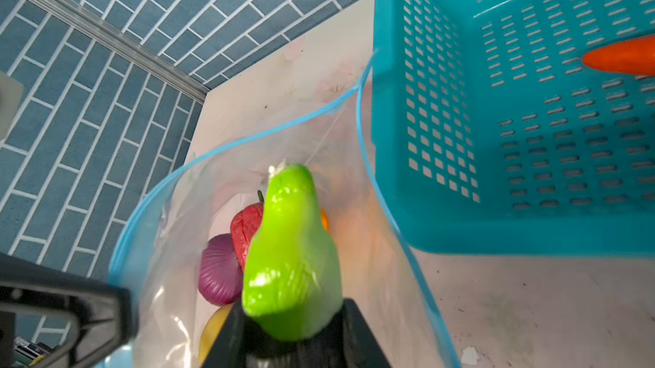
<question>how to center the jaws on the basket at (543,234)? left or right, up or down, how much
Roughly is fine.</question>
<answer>Shift it 99 millimeters right and 8 millimeters up.</answer>
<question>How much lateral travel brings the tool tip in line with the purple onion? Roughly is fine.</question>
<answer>Close to 75 millimeters left.</answer>
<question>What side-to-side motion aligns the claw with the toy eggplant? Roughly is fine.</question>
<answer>Something like 1 millimeter right.</answer>
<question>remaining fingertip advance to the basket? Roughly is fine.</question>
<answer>Roughly 24 millimeters ahead of the tips.</answer>
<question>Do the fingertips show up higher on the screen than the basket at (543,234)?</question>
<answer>No.</answer>
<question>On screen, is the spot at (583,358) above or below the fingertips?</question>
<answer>The spot at (583,358) appears below the fingertips in the 2D image.</answer>
